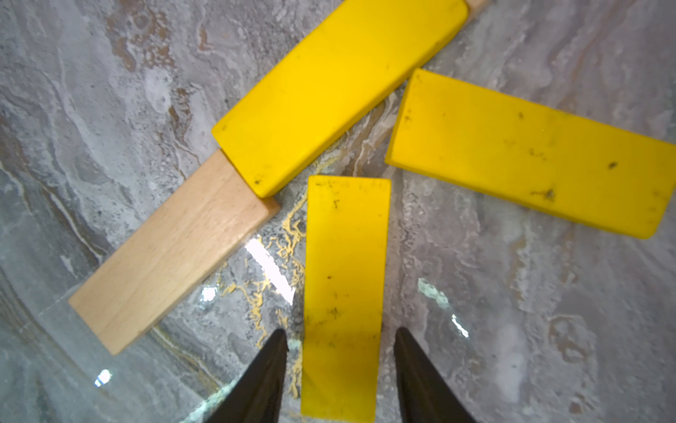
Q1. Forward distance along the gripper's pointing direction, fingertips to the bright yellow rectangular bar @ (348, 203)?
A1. Looking down the gripper's axis, the fingertips are behind the bright yellow rectangular bar @ (348, 203) by 14 millimeters.

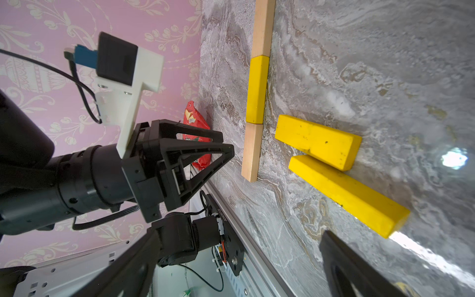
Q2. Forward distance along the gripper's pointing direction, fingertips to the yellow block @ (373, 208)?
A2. Looking down the gripper's axis, the fingertips are behind the yellow block @ (373, 208) by 22 millimeters.

